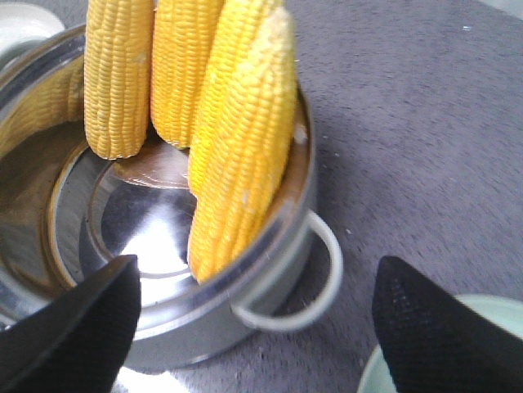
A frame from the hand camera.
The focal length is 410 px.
[INFO] L/R offset to the white plate located at 503,311: 176 mm right
[INFO] the white plate located at 503,311 distance from viewpoint: 297 mm
